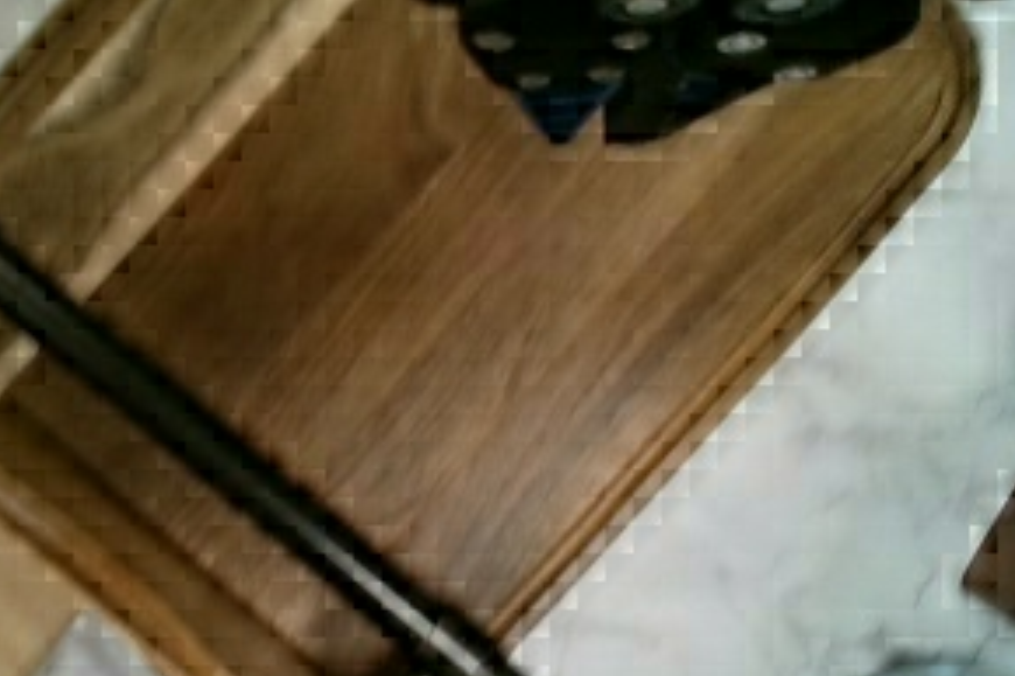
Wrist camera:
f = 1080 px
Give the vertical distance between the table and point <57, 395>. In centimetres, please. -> 1.5
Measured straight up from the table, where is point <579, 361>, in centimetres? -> 1.5
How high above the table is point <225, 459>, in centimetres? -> 8.4
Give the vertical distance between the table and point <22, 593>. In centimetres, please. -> 3.1
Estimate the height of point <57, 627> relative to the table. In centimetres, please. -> 3.2
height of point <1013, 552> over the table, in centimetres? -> 2.3
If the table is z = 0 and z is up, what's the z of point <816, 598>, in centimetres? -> 0.0
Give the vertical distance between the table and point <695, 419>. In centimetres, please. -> 1.6
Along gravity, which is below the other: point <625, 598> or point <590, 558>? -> point <625, 598>
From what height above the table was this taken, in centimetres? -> 44.7
